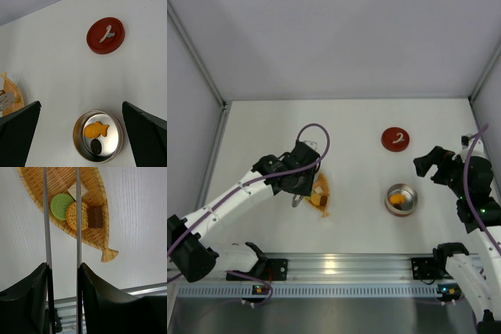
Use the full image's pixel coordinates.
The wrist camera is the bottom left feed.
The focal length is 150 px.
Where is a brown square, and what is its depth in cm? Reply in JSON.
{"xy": [94, 217], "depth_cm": 24.3}
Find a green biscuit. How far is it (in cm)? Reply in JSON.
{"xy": [61, 206], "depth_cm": 24.4}
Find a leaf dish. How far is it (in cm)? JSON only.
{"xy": [61, 176], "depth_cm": 24.4}
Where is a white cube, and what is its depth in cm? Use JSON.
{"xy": [83, 190], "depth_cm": 24.2}
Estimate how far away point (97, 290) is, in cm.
7.9
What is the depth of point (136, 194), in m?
0.26
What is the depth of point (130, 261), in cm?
30.8
